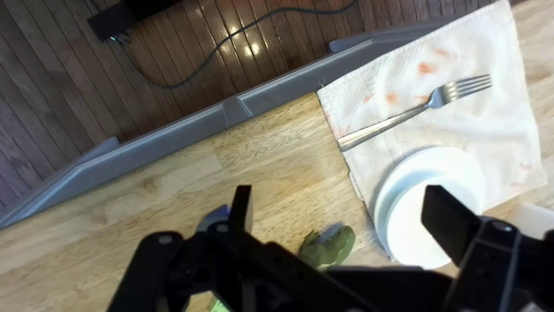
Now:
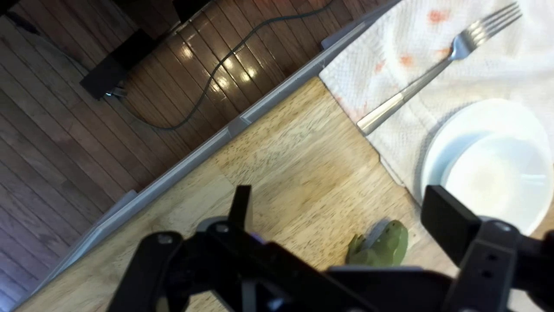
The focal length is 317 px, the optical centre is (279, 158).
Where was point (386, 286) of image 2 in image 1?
on the gripper
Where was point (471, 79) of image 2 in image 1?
[439, 127]
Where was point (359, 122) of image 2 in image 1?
[340, 139]
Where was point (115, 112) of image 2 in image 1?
[114, 57]
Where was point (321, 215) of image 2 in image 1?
[289, 207]
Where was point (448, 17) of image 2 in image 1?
[434, 71]
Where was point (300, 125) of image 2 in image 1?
[290, 129]
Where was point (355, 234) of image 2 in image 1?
[313, 229]
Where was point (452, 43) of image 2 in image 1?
[431, 93]
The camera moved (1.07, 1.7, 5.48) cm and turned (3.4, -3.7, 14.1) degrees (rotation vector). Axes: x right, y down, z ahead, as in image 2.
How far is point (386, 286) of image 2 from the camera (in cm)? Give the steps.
In image 1: it moves with the camera, so can't triangulate
Estimated depth ≈ 8.9 cm
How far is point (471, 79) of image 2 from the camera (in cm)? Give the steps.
In image 1: (439, 127)
Lens distortion: small
Without the rotation = (439, 127) rotated by (-3.4, 3.7, -14.1) degrees = (453, 103)
Disparity in y = 103 − 79 = 24 px
Pixels from centre = 103 − 158 = -55 px
Depth = (focal length × move down − pixels from centre × move ahead) ÷ disparity = (317 × 1.7 − (-55) × 5.48) ÷ 24 = (538.9 − (-301.4)) ÷ 24 = 840.3 ÷ 24 = 35.0 cm
